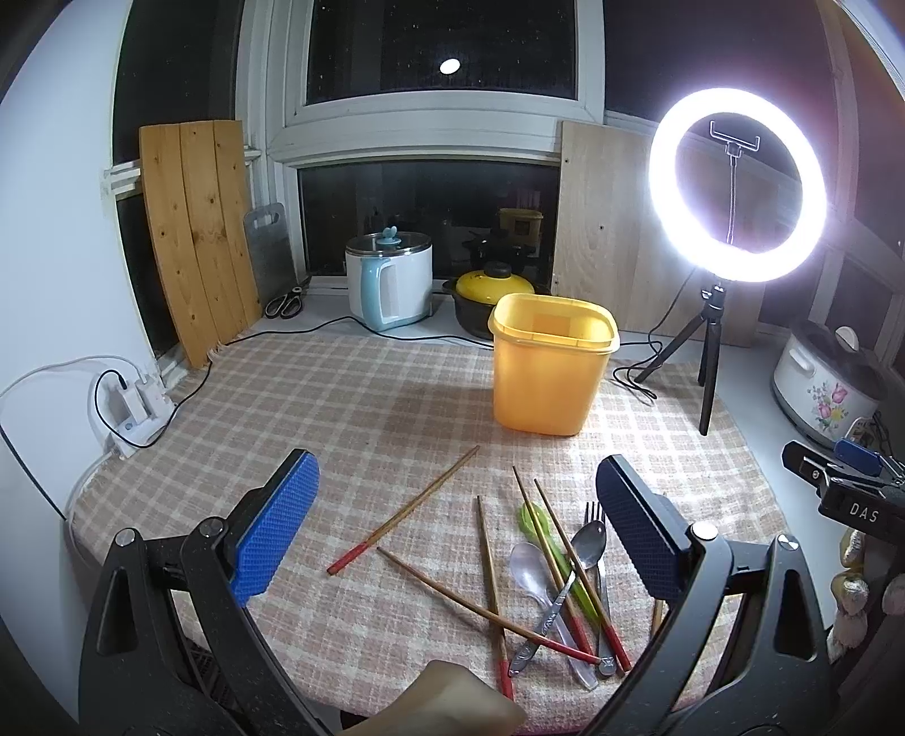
**Any idea how wide the yellow plastic bin seen at (554, 346) is in inches?**
4.8 inches.

**how big is the yellow plastic bin seen at (554, 346) lengthwise
Answer in inches.**
6.7 inches.

**how far is it the tripod seen at (714, 297) to the yellow plastic bin seen at (554, 346)
Answer in inches.**
10.7 inches.

